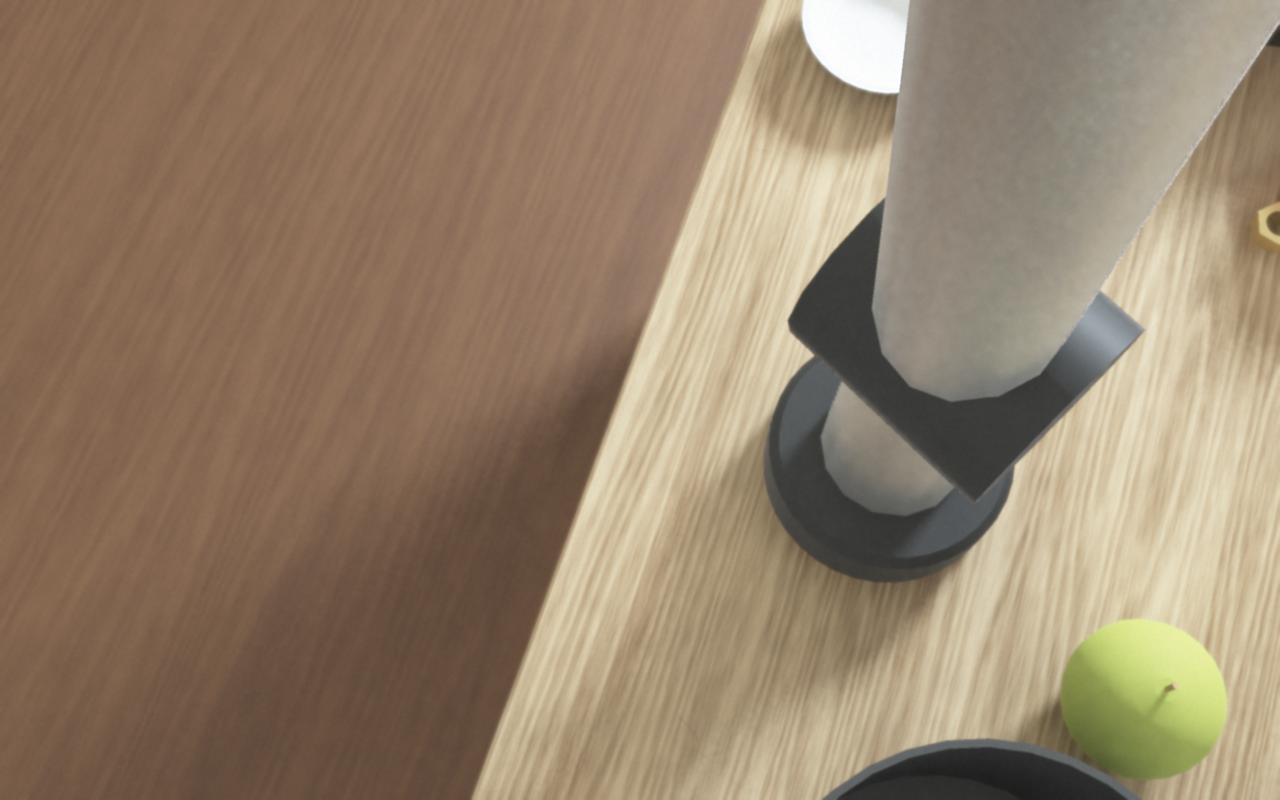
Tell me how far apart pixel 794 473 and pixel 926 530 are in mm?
58

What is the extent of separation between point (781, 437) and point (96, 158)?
1204mm

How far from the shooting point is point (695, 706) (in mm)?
620

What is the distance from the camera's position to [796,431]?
622mm

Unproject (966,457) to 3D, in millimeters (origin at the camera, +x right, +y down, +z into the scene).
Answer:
(103, 18, 468)

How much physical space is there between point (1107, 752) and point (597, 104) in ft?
3.84

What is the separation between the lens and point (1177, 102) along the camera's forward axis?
0.23 metres

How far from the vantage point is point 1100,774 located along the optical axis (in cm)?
52.0

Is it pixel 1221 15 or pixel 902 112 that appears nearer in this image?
pixel 1221 15

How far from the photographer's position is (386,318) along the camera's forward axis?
5.069 feet

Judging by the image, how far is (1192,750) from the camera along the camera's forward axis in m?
0.57

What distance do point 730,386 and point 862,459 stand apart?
11.3 cm

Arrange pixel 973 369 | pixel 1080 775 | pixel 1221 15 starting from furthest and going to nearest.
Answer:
pixel 1080 775
pixel 973 369
pixel 1221 15

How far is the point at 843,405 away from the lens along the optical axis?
0.56m

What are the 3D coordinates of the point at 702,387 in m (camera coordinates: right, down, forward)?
(0.028, -0.006, 0.665)

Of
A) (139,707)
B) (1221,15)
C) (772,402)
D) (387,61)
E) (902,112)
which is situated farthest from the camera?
(387,61)

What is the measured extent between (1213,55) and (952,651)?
441 millimetres

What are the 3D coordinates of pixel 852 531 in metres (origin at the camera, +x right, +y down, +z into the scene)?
(0.087, 0.054, 0.608)

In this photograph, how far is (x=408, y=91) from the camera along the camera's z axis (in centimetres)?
163.1

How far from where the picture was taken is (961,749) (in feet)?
1.73

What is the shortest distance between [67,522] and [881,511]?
3.585ft

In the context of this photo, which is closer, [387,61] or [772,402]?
[772,402]

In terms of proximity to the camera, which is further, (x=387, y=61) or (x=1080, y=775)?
(x=387, y=61)
